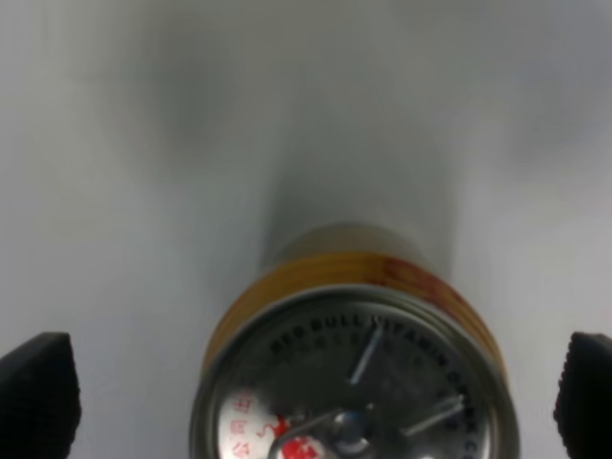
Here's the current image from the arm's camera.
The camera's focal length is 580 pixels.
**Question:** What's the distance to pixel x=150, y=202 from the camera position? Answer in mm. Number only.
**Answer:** 184

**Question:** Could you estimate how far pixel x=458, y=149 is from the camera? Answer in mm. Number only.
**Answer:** 178

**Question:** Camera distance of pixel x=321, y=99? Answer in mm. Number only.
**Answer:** 178

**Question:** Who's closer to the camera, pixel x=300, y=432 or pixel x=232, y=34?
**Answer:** pixel x=300, y=432

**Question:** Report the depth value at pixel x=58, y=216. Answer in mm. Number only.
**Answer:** 186

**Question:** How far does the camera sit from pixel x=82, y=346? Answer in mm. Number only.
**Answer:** 189

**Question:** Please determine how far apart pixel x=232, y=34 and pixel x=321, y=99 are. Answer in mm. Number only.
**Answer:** 33

